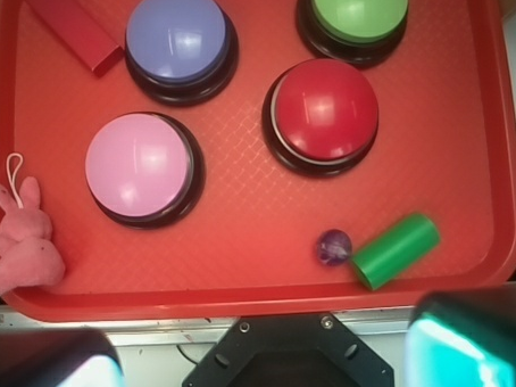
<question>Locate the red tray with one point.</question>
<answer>[258, 302]</answer>
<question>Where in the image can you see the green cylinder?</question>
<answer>[397, 248]</answer>
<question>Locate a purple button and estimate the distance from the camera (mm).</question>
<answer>[176, 35], 258 mm</answer>
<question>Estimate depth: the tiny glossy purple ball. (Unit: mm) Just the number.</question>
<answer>262</answer>
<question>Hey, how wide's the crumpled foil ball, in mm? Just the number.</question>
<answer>not found</answer>
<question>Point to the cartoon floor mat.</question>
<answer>no cartoon floor mat in view</answer>
